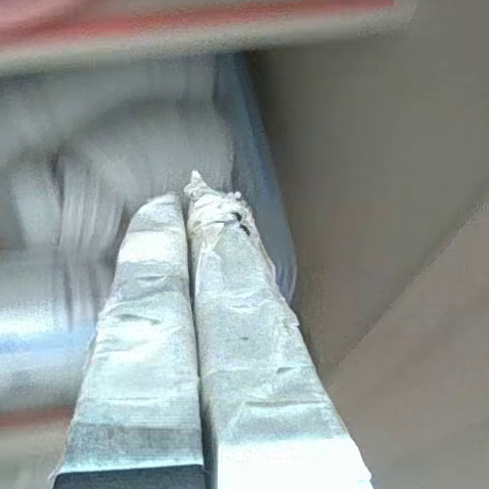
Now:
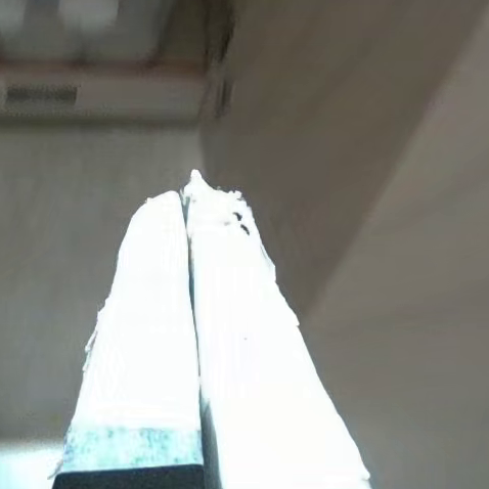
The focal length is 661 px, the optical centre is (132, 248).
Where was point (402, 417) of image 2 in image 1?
out of view
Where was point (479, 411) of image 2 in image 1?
out of view
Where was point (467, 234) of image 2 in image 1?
out of view
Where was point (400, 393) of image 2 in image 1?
out of view
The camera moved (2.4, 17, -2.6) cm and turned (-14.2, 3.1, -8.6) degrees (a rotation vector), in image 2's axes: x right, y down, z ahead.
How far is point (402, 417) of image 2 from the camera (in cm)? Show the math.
Match in image 1: out of view, so can't triangulate
Depth by eye ≈ 33.6 cm
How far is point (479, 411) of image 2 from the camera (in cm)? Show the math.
Match in image 1: out of view, so can't triangulate
Depth by eye ≈ 27.4 cm
